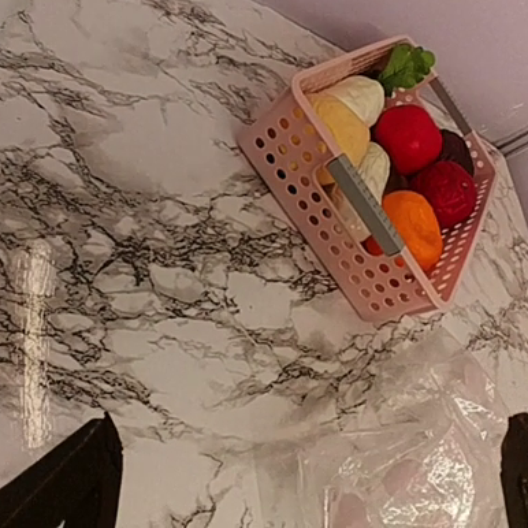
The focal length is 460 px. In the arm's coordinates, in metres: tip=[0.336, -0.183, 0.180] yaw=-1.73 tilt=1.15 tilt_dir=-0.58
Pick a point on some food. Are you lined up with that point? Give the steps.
Food: at (443, 185)
Where the gripper would land, going straight down: (87, 442)
Gap right in the image ≈ 0.274 m
Gap up in the image ≈ 0.247 m
Image right, in the arm's axes = (cos(yaw), sin(yaw)) = (cos(-1.73), sin(-1.73)) = (-0.159, -0.987)
Image up, in the arm's axes = (-sin(yaw), cos(yaw)) = (0.987, -0.159)
Move = gap right × image right + gap up × image up = 0.274 × (-0.159, -0.987) + 0.247 × (0.987, -0.159) = (0.200, -0.310) m
New position = tip + move = (0.336, -0.183) + (0.200, -0.310) = (0.536, -0.493) m
Length of the move = √(0.200² + (-0.310)²) = 0.369 m
Lined up (within 0.02 m)? 0.369 ≥ 0.02, so no
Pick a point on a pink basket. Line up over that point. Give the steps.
Pink basket: at (286, 145)
Where the gripper would land, going straight down: (87, 442)
Gap right in the image ≈ 0.097 m
Gap up in the image ≈ 0.216 m
Image right, in the arm's axes = (cos(yaw), sin(yaw)) = (cos(-1.73), sin(-1.73)) = (-0.159, -0.987)
Image up, in the arm's axes = (-sin(yaw), cos(yaw)) = (0.987, -0.159)
Move = gap right × image right + gap up × image up = 0.097 × (-0.159, -0.987) + 0.216 × (0.987, -0.159) = (0.198, -0.130) m
New position = tip + move = (0.336, -0.183) + (0.198, -0.130) = (0.534, -0.313) m
Length of the move = √(0.198² + (-0.130)²) = 0.237 m
Lined up already (within 0.02 m)? 0.237 ≥ 0.02, so no
